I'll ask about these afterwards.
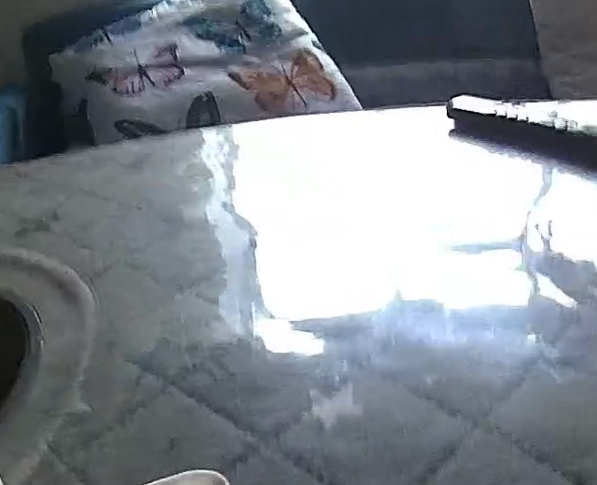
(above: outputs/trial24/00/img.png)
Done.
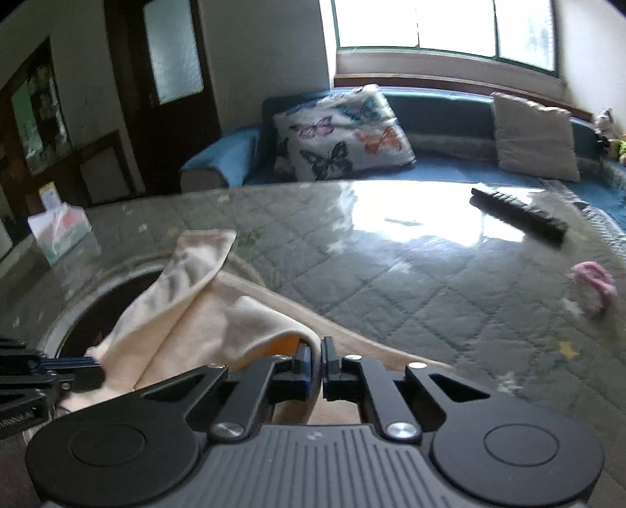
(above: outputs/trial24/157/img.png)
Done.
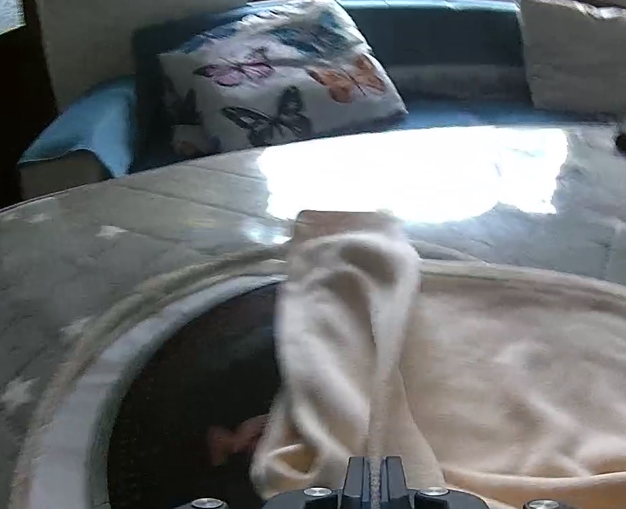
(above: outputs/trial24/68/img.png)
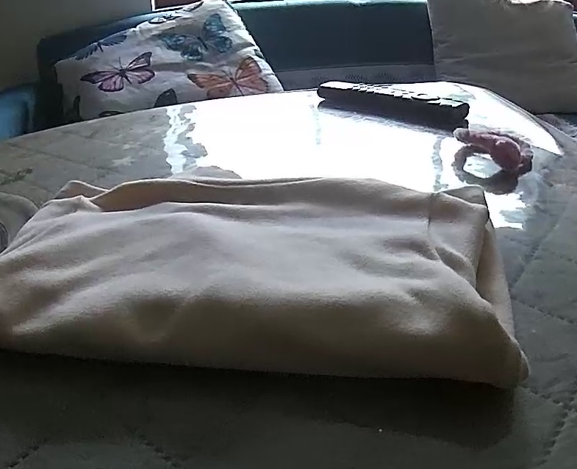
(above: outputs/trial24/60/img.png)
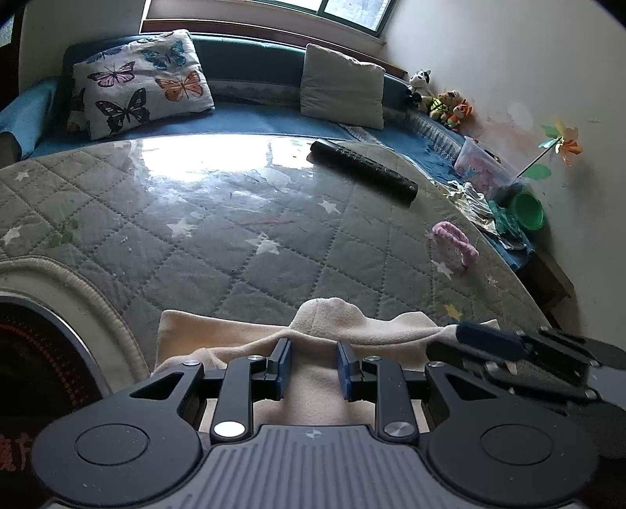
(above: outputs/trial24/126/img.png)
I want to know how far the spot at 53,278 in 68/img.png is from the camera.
The picture puts the spot at 53,278 in 68/img.png at a depth of 35.2 centimetres.
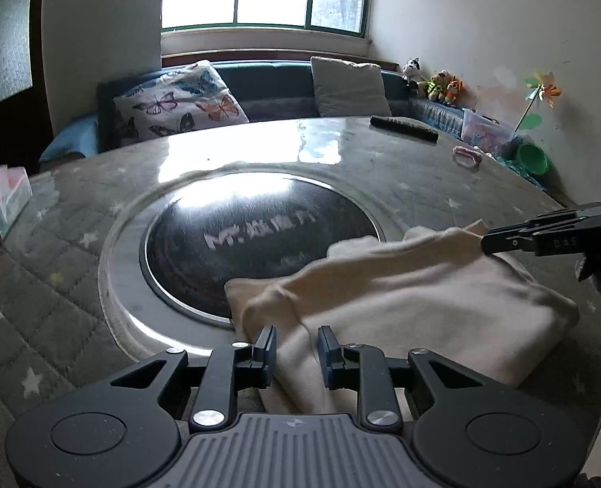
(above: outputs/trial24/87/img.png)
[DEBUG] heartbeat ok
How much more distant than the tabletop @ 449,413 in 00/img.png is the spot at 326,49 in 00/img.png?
The difference in camera distance, the spot at 326,49 in 00/img.png minus the tabletop @ 449,413 in 00/img.png, is 158.1 centimetres.
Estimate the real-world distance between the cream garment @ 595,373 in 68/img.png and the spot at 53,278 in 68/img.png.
Taking depth into account, the cream garment @ 595,373 in 68/img.png and the spot at 53,278 in 68/img.png are 36.7 centimetres apart.
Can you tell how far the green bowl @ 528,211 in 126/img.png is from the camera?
From where the picture was taken, the green bowl @ 528,211 in 126/img.png is about 135.6 centimetres away.
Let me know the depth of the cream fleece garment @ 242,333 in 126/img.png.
The camera is separated from the cream fleece garment @ 242,333 in 126/img.png by 17.0 centimetres.
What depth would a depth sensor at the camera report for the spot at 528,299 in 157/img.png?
The distance from the camera to the spot at 528,299 in 157/img.png is 22.9 centimetres.
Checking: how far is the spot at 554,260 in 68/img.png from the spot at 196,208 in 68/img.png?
Measured point to point, the spot at 554,260 in 68/img.png and the spot at 196,208 in 68/img.png are 28.0 centimetres apart.
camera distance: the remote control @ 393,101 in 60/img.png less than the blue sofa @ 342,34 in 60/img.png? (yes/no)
yes
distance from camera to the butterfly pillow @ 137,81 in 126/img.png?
The z-distance from the camera to the butterfly pillow @ 137,81 in 126/img.png is 84.7 centimetres.
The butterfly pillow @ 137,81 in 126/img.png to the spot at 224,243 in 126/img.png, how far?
The vector from the butterfly pillow @ 137,81 in 126/img.png to the spot at 224,243 in 126/img.png has a length of 119.6 centimetres.
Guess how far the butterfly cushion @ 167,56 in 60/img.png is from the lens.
From where the picture was taken, the butterfly cushion @ 167,56 in 60/img.png is about 159.3 centimetres away.
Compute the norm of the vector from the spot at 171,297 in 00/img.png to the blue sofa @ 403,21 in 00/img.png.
The distance of the spot at 171,297 in 00/img.png from the blue sofa @ 403,21 in 00/img.png is about 165.0 centimetres.
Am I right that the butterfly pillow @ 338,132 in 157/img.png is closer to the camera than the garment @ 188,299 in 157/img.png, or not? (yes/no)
no
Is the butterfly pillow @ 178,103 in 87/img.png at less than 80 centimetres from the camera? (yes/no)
no
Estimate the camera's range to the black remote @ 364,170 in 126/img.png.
In camera coordinates, the black remote @ 364,170 in 126/img.png has a depth of 38.8 centimetres.
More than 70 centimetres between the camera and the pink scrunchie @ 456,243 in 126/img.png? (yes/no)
no
